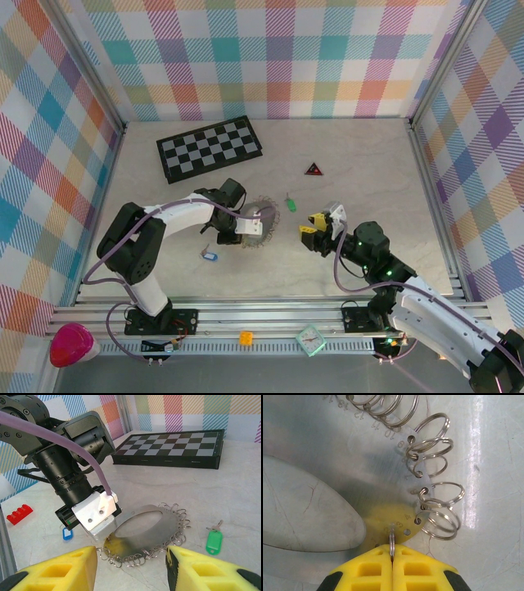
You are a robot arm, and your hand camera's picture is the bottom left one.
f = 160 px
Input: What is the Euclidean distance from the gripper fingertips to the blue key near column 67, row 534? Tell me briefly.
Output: My estimate: 327 mm.
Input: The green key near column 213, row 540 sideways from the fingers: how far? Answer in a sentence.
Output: My estimate is 147 mm to the right.
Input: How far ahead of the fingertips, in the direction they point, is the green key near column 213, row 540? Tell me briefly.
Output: Around 147 mm to go.
